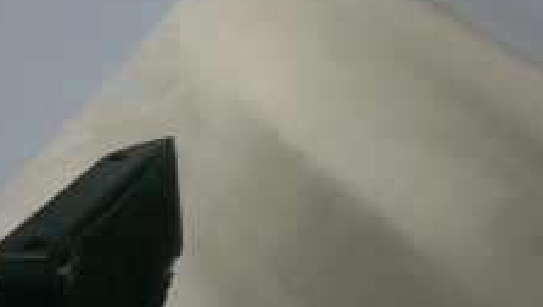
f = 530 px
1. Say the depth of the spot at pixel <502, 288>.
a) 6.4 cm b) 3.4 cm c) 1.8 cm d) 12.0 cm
d)
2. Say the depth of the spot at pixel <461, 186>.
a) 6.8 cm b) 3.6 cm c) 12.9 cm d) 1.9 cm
c)
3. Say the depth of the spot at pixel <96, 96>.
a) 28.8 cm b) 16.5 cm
b)
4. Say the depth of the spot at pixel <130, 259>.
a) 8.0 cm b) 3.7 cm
a)
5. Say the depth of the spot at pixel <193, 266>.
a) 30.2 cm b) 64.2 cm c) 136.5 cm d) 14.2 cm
d)
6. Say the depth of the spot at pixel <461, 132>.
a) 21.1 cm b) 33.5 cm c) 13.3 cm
c)
